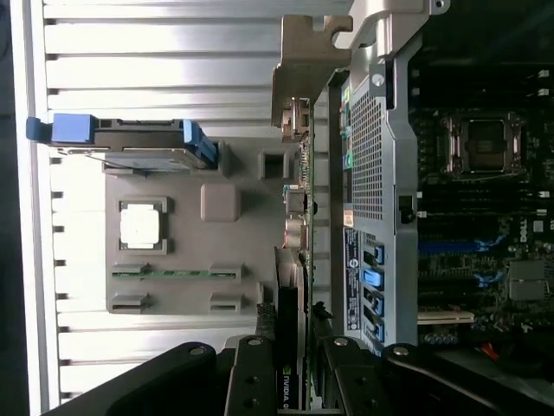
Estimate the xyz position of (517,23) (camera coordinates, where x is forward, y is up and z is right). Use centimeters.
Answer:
(29.8, 16.6, 21.3)

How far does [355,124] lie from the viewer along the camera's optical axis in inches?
13.26

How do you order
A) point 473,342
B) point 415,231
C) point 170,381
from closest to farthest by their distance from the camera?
point 170,381
point 415,231
point 473,342

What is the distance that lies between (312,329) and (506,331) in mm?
376

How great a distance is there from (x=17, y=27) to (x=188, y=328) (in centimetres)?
40.3

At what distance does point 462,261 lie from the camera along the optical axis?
1.302 feet

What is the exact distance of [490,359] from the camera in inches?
14.18

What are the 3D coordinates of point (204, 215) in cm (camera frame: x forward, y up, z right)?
(26.1, -0.3, -5.5)

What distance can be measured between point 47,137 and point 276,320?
21.5 centimetres

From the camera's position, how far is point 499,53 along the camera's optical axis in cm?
36.0

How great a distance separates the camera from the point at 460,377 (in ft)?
0.278

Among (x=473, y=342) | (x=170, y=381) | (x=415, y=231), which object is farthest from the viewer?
(x=473, y=342)

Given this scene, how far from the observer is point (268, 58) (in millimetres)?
400

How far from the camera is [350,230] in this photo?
0.394 m

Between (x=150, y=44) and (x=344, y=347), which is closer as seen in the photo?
(x=344, y=347)

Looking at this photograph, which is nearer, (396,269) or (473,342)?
(396,269)

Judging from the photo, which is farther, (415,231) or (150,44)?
(150,44)

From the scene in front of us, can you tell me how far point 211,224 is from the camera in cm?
40.1

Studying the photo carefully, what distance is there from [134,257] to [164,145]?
19.9 centimetres

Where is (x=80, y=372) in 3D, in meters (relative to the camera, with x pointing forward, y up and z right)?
(0.404, -0.192, -0.234)

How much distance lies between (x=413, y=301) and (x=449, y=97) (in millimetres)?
264

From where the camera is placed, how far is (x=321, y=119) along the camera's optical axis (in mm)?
405

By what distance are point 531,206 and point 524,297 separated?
107 mm
